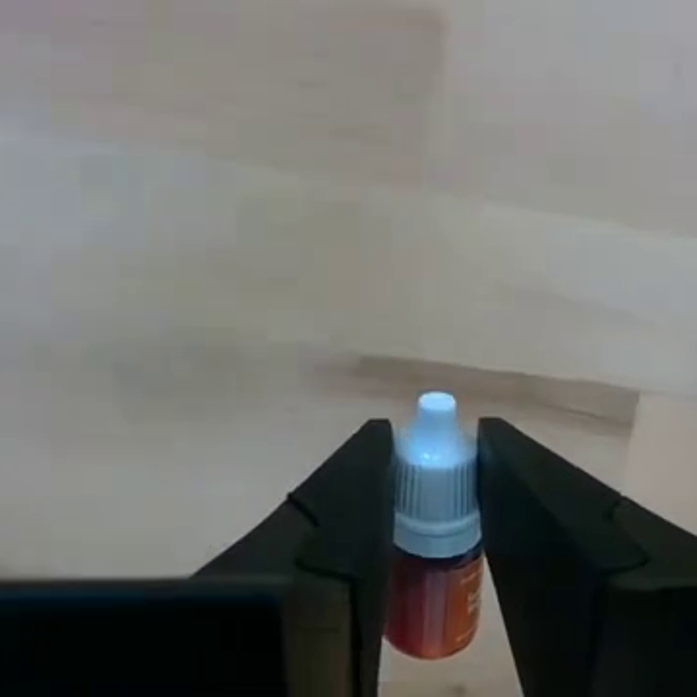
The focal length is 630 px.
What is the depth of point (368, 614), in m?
0.072
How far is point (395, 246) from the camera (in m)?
0.164
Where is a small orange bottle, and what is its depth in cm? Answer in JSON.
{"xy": [436, 568], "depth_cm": 10.0}
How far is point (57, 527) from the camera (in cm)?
17.3
